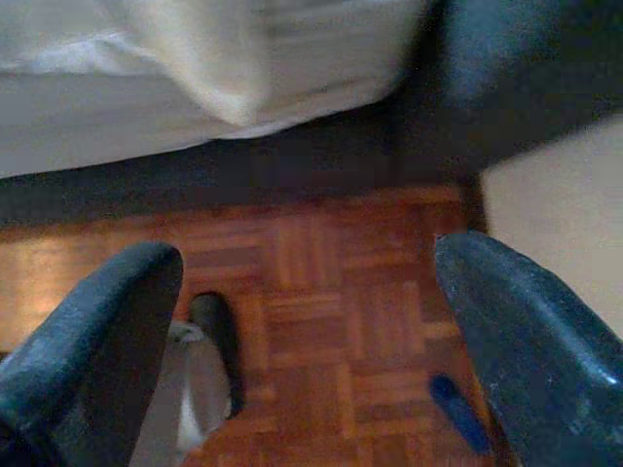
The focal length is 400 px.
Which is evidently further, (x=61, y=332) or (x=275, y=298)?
(x=275, y=298)

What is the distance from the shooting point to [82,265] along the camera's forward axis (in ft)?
2.21

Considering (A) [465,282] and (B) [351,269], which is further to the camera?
(B) [351,269]

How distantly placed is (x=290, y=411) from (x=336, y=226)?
330mm

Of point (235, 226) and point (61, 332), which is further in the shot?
point (235, 226)

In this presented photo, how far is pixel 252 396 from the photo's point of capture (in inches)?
26.64

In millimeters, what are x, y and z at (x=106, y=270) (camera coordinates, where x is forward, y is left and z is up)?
(76, 39, -8)

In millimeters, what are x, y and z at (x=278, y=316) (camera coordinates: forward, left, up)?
(679, 56, -152)

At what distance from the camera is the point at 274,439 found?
67.8cm

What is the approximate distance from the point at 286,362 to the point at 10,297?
48.5cm

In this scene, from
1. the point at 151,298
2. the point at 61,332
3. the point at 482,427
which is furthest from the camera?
the point at 482,427

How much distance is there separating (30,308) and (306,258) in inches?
18.83

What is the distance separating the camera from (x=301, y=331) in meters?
0.68

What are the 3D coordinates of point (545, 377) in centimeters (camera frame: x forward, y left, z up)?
(6.4, -3.8, -2.4)

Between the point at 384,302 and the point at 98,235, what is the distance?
0.51 m

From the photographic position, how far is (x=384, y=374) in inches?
27.03

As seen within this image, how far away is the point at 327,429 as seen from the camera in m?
0.68

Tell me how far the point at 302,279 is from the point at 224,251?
0.467 ft

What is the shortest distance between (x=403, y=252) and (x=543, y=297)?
0.64m

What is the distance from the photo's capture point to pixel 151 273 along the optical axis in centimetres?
8.2

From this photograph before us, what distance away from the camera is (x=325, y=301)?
2.240 ft

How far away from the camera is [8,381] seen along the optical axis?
0.177 ft

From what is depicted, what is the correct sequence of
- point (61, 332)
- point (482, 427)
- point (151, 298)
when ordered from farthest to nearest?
point (482, 427), point (151, 298), point (61, 332)
